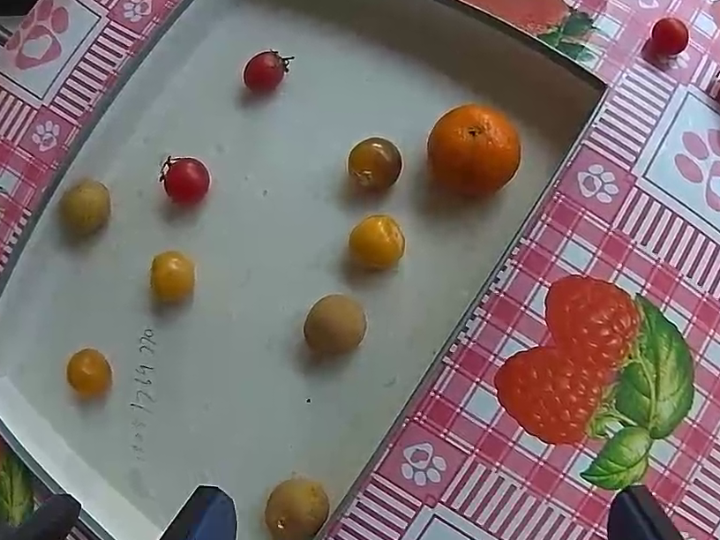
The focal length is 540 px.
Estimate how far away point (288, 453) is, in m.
0.234
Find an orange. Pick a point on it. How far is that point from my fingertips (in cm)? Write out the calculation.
Where the fingertips would meet: at (424, 499), depth: about 12.9 cm
Orange: at (475, 144), depth: about 20.4 cm
Ahead = object depth - fingertip depth = 20.4 - 12.9 = 7.5 cm
Right of the fingertips: about 2.1 cm
Down from the fingertips: about -11.8 cm
Total distance = sqrt(ahead^2 + right^2 + down^2) = sqrt(7.5^2 + 2.1^2 + (-11.8)^2) = 14.1 cm
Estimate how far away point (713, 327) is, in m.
0.228
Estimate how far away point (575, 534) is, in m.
0.228
